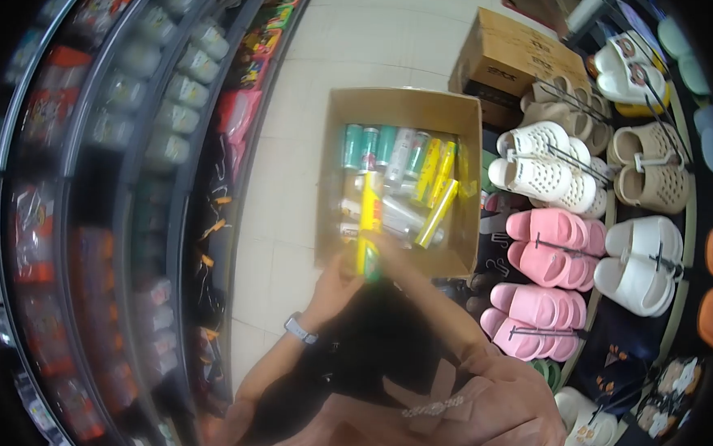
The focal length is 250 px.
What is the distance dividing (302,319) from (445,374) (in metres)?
0.263

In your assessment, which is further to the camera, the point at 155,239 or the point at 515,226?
the point at 155,239

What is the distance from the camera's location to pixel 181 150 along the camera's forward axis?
0.863 metres

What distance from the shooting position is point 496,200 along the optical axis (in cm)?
105.8

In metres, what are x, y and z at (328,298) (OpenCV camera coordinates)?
(-0.048, 0.129, 0.415)

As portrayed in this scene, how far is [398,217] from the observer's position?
78.5 centimetres

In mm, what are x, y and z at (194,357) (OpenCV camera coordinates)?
(-951, 781, 1085)

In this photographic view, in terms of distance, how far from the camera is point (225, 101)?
1140 millimetres

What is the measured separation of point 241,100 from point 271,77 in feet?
0.926

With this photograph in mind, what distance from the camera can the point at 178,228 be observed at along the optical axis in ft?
3.066

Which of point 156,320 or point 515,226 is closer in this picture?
point 515,226

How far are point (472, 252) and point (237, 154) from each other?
48.72 inches

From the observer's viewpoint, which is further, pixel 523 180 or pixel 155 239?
pixel 155 239

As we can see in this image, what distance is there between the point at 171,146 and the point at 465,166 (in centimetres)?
111.3

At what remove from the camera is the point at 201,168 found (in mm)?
1034

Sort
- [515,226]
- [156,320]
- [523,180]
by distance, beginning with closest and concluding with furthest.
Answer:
[523,180] < [515,226] < [156,320]

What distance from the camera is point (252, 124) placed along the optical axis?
124.3 centimetres

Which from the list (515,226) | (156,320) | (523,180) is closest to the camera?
(523,180)

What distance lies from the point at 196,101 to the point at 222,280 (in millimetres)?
990

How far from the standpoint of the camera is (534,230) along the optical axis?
0.550m

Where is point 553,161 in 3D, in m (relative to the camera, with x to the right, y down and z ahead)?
(0.517, -0.167, 0.492)

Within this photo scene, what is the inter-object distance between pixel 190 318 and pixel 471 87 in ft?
5.804

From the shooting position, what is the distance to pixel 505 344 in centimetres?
56.2
